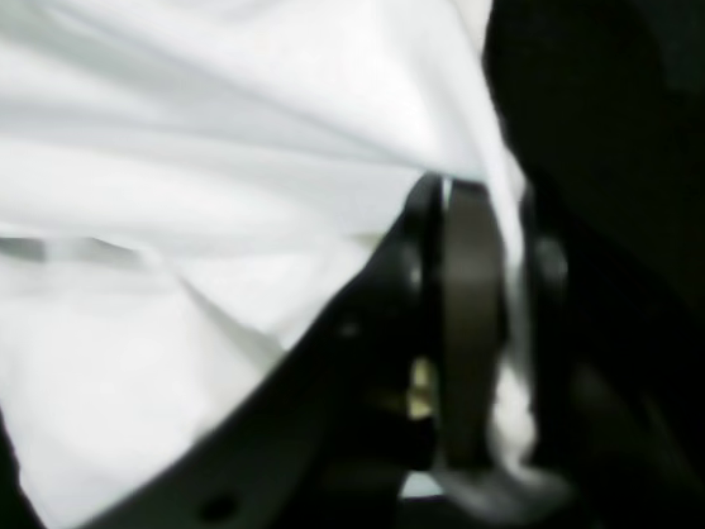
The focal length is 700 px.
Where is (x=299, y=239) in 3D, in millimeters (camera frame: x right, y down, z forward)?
(-10, -5, 143)

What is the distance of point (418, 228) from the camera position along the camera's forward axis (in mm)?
95

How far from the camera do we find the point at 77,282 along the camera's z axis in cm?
15.9

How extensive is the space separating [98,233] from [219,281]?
27 mm

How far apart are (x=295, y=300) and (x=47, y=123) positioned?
2.36 inches

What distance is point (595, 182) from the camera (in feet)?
0.476

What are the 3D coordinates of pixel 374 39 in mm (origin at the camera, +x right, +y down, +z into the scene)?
(4, -37, 115)

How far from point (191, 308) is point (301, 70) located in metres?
0.055

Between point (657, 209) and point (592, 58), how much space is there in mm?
36

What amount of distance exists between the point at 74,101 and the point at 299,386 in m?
0.097

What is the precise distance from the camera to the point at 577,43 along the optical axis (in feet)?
0.468

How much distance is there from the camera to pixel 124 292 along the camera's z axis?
155 millimetres

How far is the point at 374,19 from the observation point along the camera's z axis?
11.5 cm

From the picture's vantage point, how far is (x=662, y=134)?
13.9 centimetres

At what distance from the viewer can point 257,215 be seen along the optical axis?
14.3cm

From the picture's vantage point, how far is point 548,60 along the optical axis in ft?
0.476

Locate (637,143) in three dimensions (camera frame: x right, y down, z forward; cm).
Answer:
(6.2, -2.6, 14.1)
